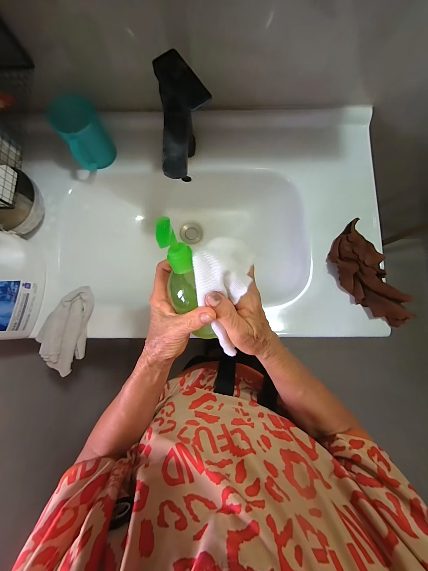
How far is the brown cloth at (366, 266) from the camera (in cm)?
43.2
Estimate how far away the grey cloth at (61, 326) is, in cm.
42.1
